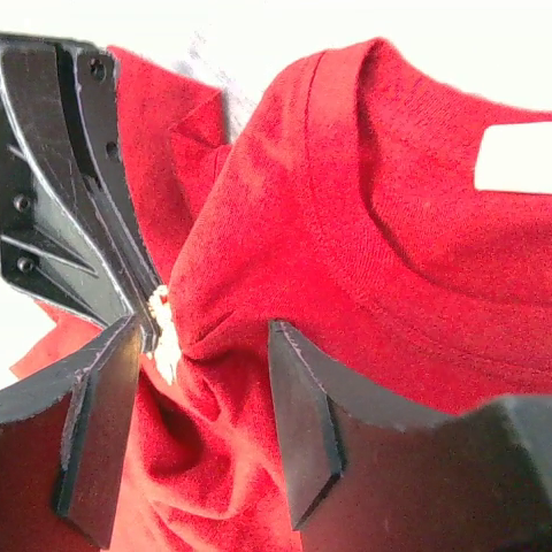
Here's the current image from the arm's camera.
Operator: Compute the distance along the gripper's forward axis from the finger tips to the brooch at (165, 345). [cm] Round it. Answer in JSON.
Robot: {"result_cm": 1}
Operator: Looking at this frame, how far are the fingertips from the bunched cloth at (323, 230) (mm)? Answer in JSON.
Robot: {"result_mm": 63}
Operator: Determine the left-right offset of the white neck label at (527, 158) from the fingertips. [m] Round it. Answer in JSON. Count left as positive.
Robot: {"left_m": -0.10}
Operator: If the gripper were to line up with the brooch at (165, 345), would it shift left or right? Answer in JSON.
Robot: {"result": "left"}
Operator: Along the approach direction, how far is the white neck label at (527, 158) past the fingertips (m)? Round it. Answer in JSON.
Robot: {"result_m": 0.04}
